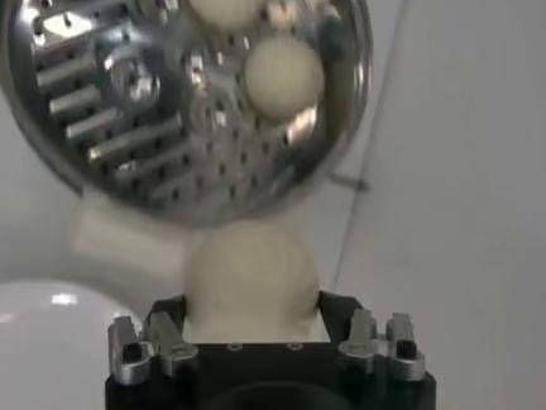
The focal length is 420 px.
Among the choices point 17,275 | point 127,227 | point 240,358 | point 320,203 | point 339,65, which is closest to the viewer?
point 240,358

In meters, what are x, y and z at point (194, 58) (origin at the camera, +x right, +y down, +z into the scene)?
(-0.070, -0.129, 0.365)

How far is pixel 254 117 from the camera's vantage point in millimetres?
390

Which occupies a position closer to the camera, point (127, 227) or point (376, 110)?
point (127, 227)

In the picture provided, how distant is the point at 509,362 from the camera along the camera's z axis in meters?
0.38

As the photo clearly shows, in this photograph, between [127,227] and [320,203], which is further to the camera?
[320,203]

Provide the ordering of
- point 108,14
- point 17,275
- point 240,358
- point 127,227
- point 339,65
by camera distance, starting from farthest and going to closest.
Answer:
point 17,275 → point 339,65 → point 108,14 → point 127,227 → point 240,358

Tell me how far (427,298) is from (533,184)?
15.5cm

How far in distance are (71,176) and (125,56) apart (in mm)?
113

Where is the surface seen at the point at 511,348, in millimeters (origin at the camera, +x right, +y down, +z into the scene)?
(208, 126, 380)

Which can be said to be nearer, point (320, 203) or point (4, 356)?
point (4, 356)

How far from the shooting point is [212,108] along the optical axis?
1.223ft

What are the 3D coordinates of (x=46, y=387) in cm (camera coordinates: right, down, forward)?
(-24.5, 19.7, 42.5)

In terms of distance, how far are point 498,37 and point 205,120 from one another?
377 mm

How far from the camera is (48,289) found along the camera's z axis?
0.41m

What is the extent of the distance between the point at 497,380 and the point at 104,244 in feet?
1.15

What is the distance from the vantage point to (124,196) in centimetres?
33.5

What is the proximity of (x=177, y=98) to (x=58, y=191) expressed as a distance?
0.637 feet

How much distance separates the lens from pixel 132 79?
341 millimetres

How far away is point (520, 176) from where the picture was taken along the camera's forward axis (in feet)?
1.45

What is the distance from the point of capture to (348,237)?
602 millimetres

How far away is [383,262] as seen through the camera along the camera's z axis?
0.59 metres

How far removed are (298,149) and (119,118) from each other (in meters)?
0.17
